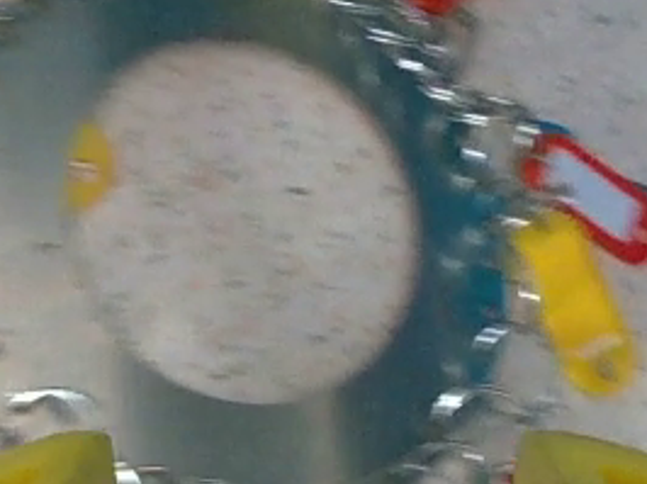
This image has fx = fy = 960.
Can you tell how far the point seen at (602, 200) is from the camera (metres)?
Answer: 0.263 m
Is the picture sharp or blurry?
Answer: The picture is blurry, with soft edges and smeared detail.
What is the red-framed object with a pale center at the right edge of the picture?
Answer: It looks like a key tag
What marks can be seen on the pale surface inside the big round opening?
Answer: It is speckled with small dark flecks that look like short streaks.
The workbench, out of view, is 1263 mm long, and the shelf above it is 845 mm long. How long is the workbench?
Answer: The workbench is 1263 mm long.
Is pixel (91, 385) farther from the camera than pixel (361, 96)? (Y/N)
Answer: N
